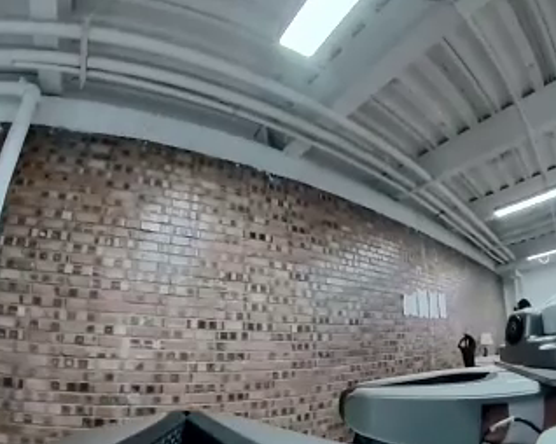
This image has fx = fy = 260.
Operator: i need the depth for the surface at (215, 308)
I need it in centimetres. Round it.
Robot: 146 centimetres.
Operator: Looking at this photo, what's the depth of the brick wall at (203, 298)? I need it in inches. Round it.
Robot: 56 inches.
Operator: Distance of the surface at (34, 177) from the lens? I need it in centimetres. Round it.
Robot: 109 centimetres.
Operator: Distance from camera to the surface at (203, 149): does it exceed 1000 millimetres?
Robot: Yes.
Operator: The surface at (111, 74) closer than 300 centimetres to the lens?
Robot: Yes.
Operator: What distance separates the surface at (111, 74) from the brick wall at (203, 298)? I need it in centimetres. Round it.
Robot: 145 centimetres.
